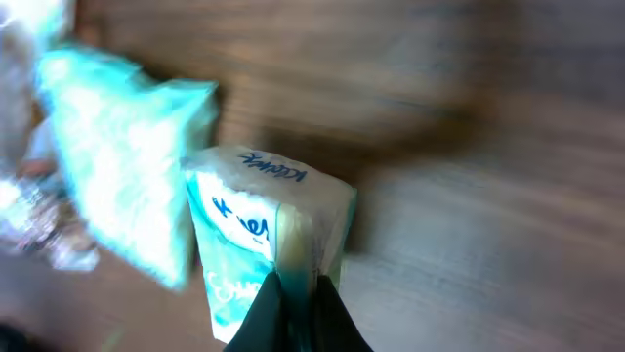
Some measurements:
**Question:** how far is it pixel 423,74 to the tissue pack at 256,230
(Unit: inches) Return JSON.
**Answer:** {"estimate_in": 2.6}

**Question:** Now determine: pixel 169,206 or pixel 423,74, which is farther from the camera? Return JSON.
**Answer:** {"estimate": "pixel 169,206"}

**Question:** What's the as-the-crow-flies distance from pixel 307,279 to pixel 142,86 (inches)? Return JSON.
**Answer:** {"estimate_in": 3.4}

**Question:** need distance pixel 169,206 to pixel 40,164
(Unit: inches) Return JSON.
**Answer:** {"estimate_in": 3.3}

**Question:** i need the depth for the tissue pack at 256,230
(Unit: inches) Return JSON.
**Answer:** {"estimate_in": 3.2}

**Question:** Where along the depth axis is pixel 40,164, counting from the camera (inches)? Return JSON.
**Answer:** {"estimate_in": 6.3}

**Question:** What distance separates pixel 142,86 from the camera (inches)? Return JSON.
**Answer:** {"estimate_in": 4.3}

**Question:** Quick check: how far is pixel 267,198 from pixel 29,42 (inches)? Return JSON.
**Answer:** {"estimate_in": 5.3}

